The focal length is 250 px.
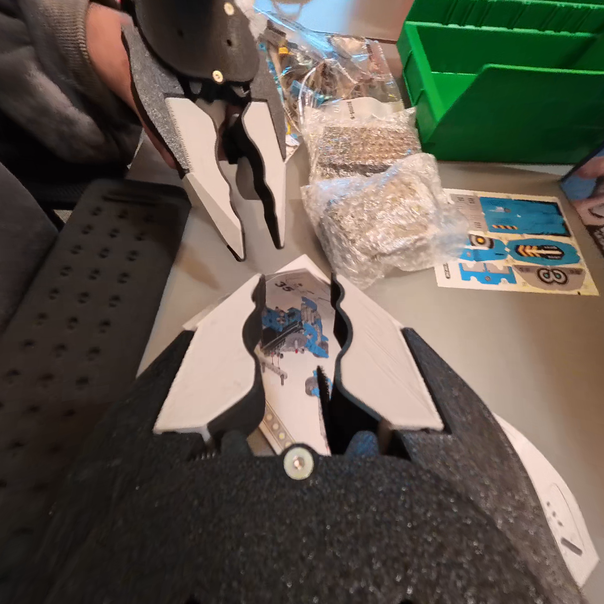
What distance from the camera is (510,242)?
0.912 ft

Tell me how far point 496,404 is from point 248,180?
28.1 centimetres

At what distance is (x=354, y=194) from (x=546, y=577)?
0.24 meters

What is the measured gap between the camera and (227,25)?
158mm

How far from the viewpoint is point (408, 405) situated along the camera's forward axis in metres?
0.07

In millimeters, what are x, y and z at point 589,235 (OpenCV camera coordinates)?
(325, -75, 287)

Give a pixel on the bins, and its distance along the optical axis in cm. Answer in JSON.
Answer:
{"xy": [510, 98], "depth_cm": 24.4}

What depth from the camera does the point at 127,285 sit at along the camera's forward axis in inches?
8.36

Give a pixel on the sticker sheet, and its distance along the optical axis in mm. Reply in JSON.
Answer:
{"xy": [519, 242], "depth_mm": 278}

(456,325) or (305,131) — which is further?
(305,131)

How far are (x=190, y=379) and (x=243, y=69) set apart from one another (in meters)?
0.20

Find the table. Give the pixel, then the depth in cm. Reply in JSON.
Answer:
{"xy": [457, 359], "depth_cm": 22.6}

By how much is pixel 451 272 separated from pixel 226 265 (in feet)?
0.75

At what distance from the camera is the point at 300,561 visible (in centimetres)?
4.0

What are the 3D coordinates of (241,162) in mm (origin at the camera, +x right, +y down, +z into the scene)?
(-50, -114, 207)

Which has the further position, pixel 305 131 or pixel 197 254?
pixel 305 131

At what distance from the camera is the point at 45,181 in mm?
262

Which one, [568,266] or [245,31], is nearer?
[245,31]

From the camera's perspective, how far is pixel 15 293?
198 mm

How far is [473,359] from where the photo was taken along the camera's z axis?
22.6 cm
